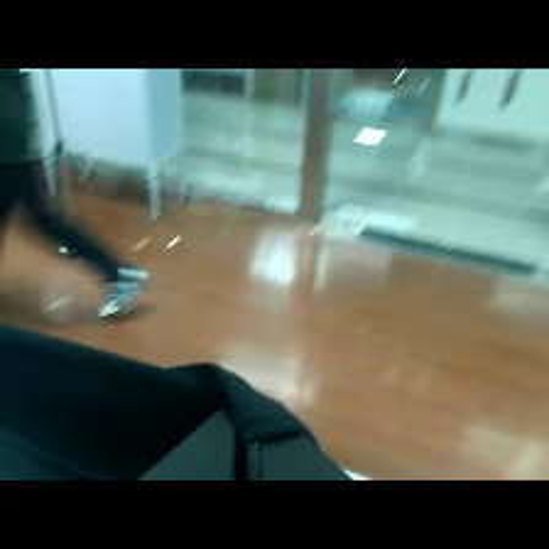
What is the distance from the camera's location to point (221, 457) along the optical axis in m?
0.144

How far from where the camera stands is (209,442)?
6.01 inches

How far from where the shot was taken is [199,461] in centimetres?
14.0

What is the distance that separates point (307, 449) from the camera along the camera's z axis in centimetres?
14.9

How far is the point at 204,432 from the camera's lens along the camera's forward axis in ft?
0.525

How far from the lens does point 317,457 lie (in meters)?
0.143

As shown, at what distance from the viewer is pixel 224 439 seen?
6.13 inches
